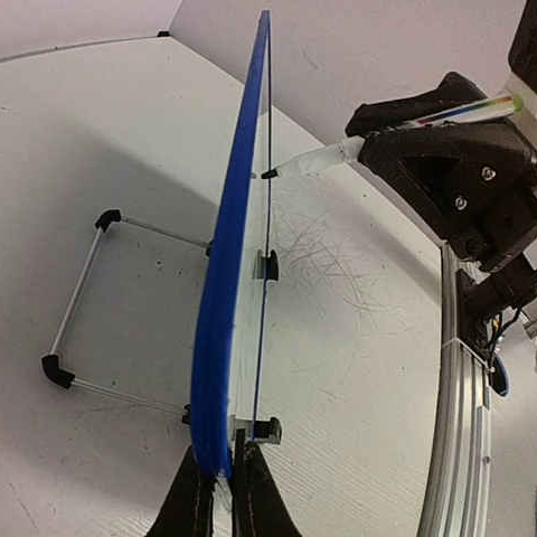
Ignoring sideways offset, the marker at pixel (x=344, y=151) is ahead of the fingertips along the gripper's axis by 0.090 metres.
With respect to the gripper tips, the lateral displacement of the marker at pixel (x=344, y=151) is 0.047 metres to the right.
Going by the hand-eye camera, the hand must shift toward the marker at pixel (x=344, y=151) up.
